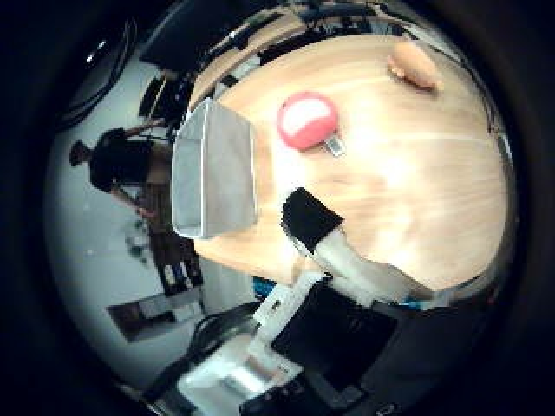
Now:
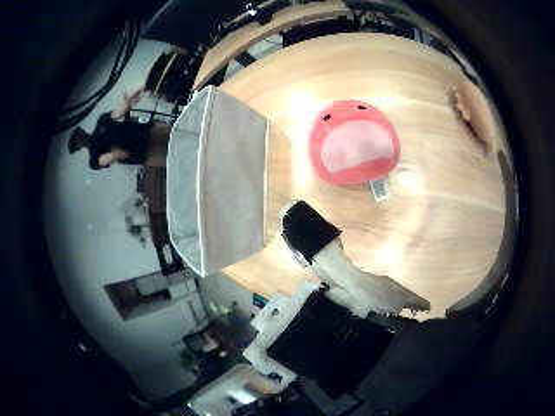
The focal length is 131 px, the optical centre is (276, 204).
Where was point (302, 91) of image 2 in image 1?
[274, 98]
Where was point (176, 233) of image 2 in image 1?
[179, 223]
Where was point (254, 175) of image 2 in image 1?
[243, 161]
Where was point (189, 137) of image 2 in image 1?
[190, 143]
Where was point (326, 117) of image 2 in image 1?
[285, 106]
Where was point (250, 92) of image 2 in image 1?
[236, 105]
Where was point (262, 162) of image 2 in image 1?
[249, 152]
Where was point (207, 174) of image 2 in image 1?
[208, 154]
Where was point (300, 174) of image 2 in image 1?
[278, 155]
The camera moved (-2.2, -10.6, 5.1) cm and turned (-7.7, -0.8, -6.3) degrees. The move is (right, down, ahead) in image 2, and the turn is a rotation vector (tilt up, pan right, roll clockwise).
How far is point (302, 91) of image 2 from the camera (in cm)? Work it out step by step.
Same point in image 1: (274, 98)
Lens distortion: too large to triangulate
Depth by eye ~ 22.7 cm
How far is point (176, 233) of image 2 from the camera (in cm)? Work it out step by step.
Same point in image 1: (179, 223)
Lens distortion: too large to triangulate
Depth by eye ~ 32.3 cm
